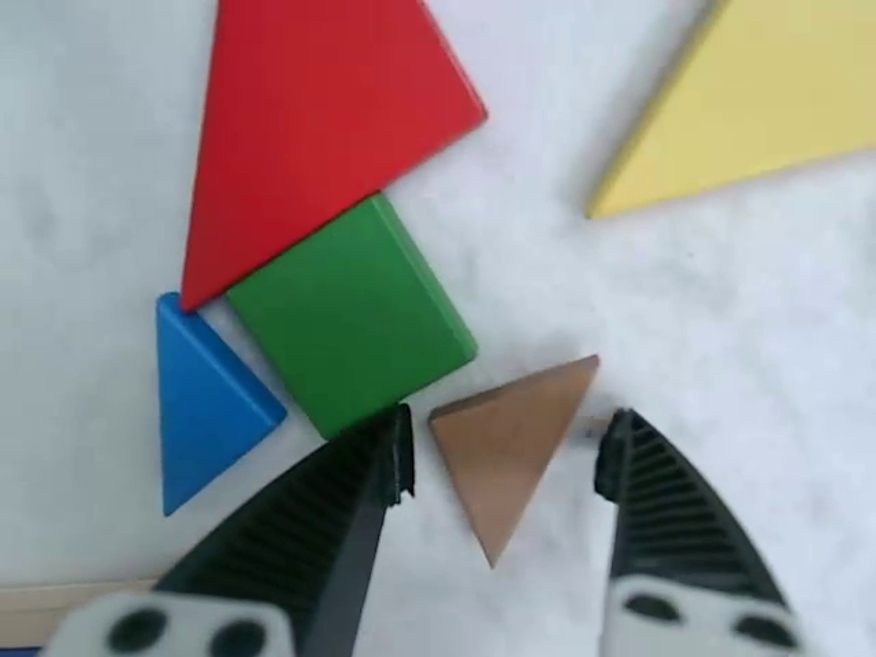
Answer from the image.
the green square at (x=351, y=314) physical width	1.5 inches.
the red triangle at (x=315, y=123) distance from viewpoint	4.5 inches.
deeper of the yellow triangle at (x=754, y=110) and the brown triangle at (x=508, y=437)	The brown triangle.
